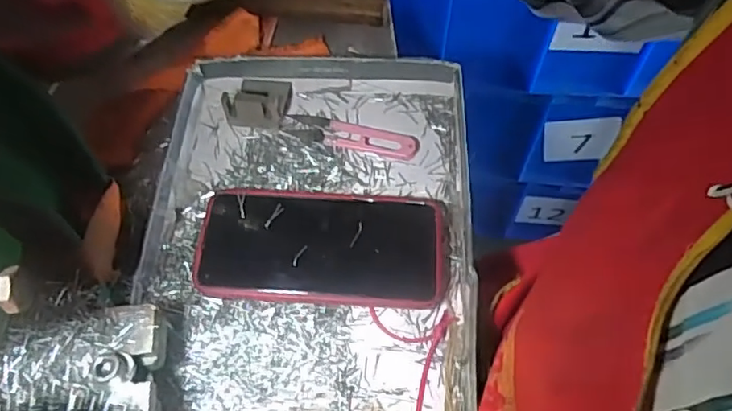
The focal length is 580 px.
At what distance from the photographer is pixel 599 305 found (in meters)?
0.23

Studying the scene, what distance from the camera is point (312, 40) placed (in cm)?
47.9

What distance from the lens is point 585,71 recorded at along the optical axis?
2.173ft

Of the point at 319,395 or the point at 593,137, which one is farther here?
the point at 593,137

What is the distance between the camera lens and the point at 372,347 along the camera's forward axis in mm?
367

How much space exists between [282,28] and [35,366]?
1.082 feet

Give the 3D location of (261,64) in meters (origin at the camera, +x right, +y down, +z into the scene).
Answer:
(-0.082, -0.111, 0.452)

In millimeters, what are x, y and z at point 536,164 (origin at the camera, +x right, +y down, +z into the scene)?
(263, -63, 889)

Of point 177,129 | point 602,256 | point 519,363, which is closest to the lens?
point 602,256

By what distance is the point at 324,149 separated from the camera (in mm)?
437

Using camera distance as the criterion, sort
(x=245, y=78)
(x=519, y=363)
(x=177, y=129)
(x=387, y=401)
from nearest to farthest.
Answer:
(x=519, y=363), (x=387, y=401), (x=177, y=129), (x=245, y=78)

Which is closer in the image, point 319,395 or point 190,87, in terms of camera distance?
point 319,395

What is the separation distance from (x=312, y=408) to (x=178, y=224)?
15.9 centimetres

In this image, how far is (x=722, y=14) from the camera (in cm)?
19.9

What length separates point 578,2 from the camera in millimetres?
320

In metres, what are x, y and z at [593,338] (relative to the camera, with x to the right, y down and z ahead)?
(0.092, 0.054, 0.234)

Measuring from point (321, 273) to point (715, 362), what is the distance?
236mm

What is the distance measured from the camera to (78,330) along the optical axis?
0.995ft

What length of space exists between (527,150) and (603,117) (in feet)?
0.40

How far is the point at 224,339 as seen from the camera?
362 millimetres

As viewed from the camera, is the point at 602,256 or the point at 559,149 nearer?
the point at 602,256

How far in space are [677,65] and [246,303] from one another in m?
0.28
